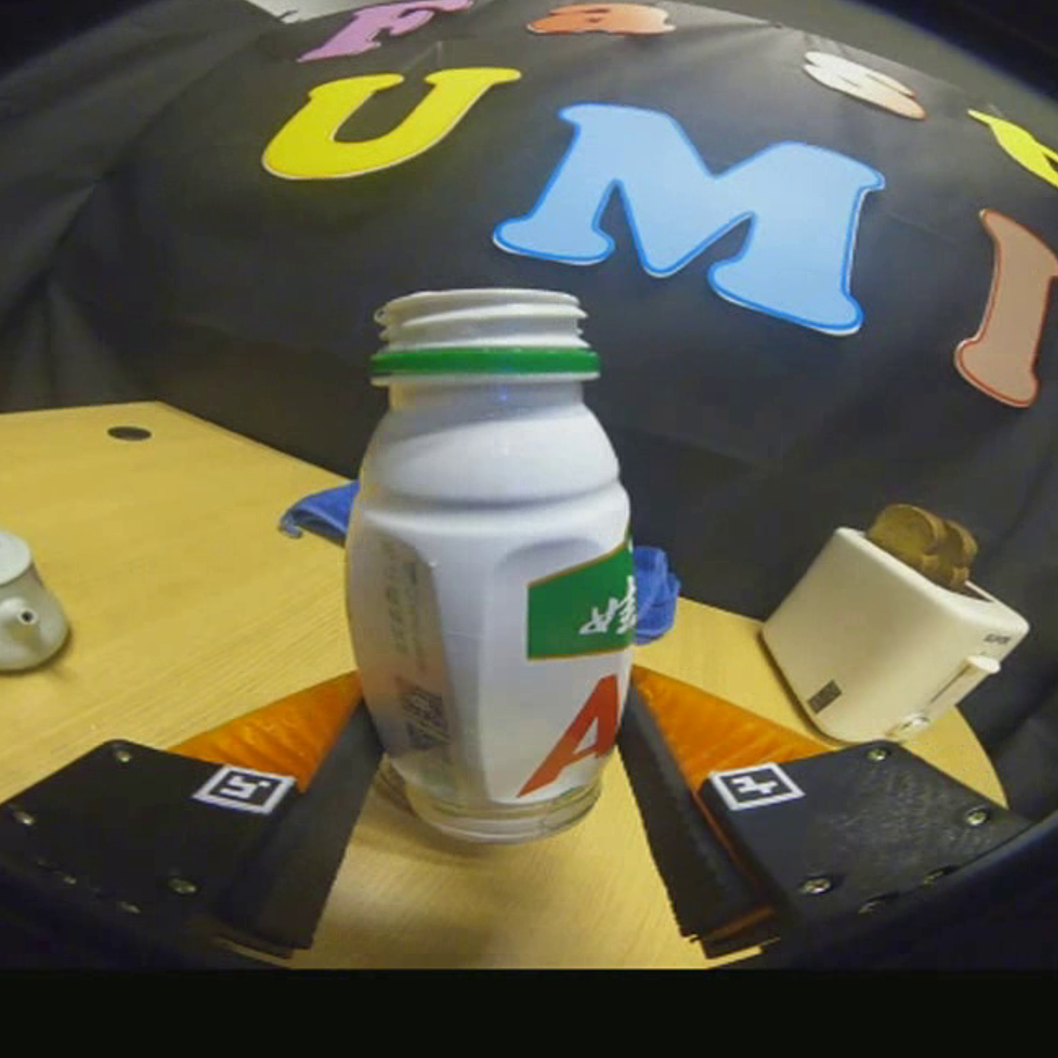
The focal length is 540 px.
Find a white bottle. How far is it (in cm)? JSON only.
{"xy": [489, 522], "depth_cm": 8.3}
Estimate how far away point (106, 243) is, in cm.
56.9
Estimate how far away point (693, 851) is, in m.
0.067
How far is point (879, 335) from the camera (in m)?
0.366
